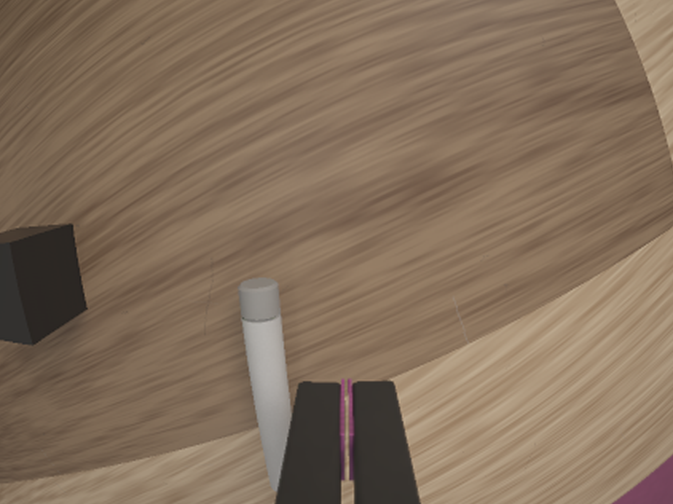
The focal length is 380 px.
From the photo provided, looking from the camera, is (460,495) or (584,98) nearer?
(584,98)

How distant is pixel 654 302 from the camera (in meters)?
0.139

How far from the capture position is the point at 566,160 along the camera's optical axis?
0.125m

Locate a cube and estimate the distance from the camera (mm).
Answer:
(23, 283), 104 mm

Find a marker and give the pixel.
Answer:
(267, 367)

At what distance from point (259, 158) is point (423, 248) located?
6.6 cm

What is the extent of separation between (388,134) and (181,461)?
17.8 centimetres

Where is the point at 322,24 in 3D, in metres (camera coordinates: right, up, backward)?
(-0.005, 0.078, -0.117)

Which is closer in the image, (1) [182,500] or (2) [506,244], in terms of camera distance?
(2) [506,244]

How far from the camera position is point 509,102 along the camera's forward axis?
12.1 centimetres

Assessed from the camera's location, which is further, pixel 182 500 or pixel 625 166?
pixel 182 500

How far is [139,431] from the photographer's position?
158 millimetres

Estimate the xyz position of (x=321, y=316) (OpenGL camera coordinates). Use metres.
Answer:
(-0.006, -0.024, -0.141)

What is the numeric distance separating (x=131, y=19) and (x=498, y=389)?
8.43 inches

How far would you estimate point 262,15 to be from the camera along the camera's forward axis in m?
0.116

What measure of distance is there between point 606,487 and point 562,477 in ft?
0.162

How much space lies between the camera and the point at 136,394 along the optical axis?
6.02 inches

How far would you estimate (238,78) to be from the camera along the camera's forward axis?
122 millimetres

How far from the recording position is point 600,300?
0.456 ft
